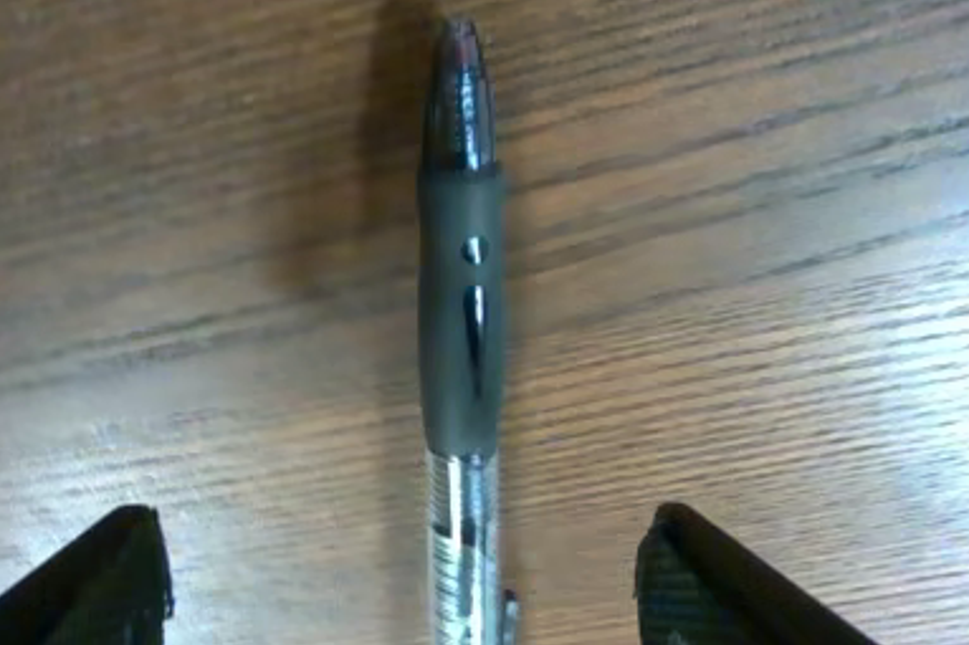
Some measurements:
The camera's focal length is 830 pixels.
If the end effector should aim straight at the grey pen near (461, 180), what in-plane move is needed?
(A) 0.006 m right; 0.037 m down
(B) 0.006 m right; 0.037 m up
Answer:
B
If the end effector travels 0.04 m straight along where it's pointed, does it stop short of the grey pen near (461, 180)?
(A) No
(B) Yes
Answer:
A
